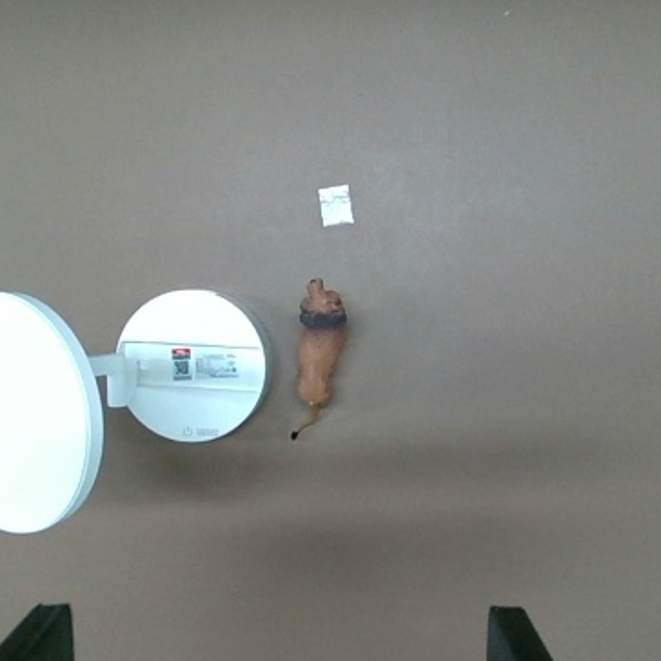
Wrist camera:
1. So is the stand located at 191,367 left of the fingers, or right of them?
Left
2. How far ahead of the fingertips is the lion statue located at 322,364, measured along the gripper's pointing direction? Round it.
Approx. 35 centimeters
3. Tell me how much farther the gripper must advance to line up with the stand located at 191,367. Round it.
Approx. 38 centimeters
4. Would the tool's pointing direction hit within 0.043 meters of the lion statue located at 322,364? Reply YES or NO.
YES
